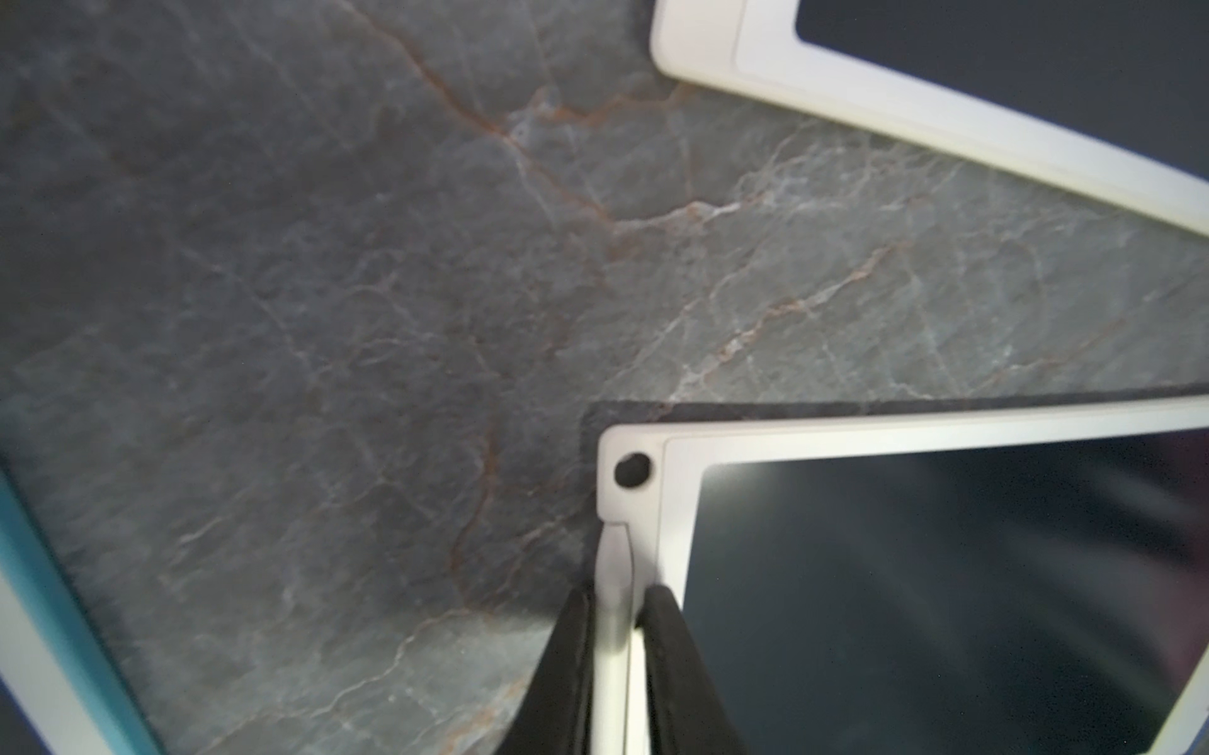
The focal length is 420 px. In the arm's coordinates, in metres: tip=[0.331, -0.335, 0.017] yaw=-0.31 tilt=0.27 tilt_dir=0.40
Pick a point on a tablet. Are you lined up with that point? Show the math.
Tablet: pixel (938, 583)
Spot straight below the gripper: (606, 611)
Offset right in the picture ≈ 0.084 m
Offset up in the picture ≈ -0.004 m
Picture right, in the arm's axes = (cos(yaw), sin(yaw)) = (cos(-0.31), sin(-0.31)) = (0.952, -0.305)
Picture up, in the arm's axes = (-sin(yaw), cos(yaw)) = (0.305, 0.952)
Move = offset right * picture right + offset up * picture up = 0.084 * (0.952, -0.305) + (-0.004) * (0.305, 0.952) = (0.079, -0.029) m
Target = tip + move = (0.331, -0.335) + (0.079, -0.029) = (0.410, -0.364) m
Length of the move = sqrt(0.079^2 + (-0.029)^2) = 0.084 m
Lined up (within 0.02 m)? 0.084 >= 0.02, so no
